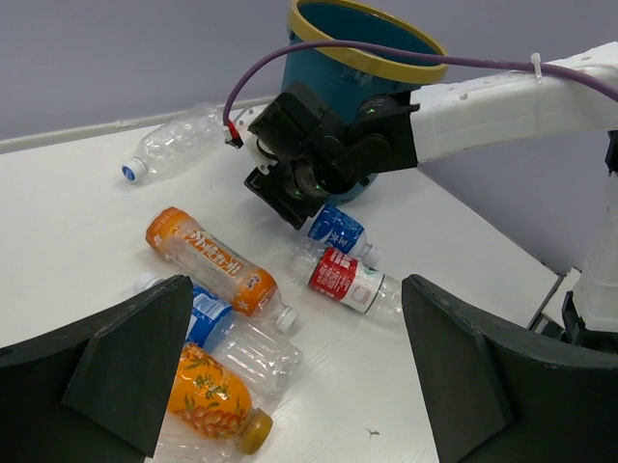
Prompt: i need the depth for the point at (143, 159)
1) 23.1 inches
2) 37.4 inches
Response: 1

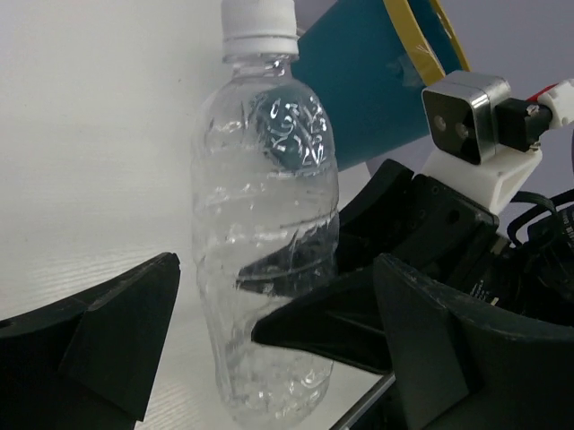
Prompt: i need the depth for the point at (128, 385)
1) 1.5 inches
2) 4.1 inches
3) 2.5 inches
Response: 2

